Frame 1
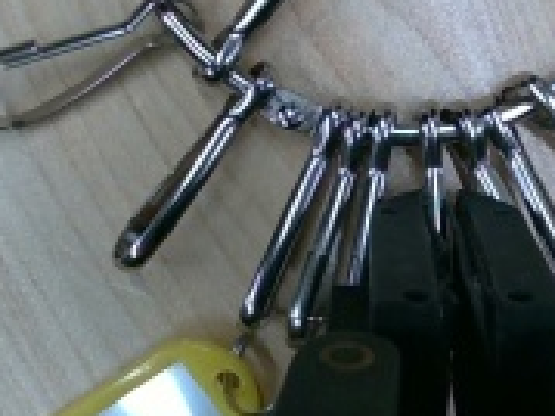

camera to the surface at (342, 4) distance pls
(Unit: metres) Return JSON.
{"value_m": 0.108}
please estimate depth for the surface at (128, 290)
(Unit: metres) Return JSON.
{"value_m": 0.116}
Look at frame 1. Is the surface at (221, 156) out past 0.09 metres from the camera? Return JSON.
{"value": true}
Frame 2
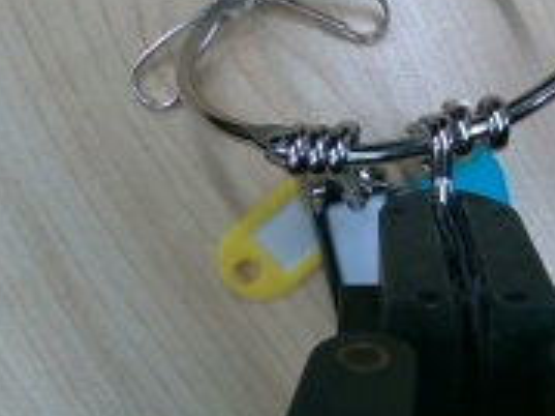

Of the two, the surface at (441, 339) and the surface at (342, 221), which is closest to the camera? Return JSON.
{"value": "surface at (441, 339)"}
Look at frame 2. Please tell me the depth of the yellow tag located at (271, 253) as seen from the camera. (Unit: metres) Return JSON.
{"value_m": 0.170}
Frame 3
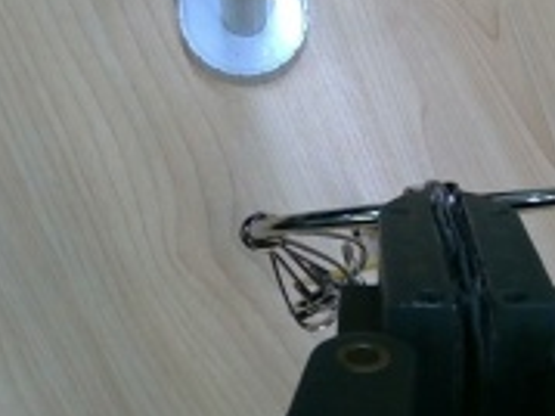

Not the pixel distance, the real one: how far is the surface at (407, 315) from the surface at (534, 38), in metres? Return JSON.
{"value_m": 0.288}
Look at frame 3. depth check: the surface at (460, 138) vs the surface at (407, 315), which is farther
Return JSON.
{"value": "surface at (460, 138)"}
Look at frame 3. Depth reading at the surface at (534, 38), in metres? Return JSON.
{"value_m": 0.323}
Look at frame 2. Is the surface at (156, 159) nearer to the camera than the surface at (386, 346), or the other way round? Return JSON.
{"value": "surface at (386, 346)"}
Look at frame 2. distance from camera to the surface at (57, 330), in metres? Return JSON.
{"value_m": 0.175}
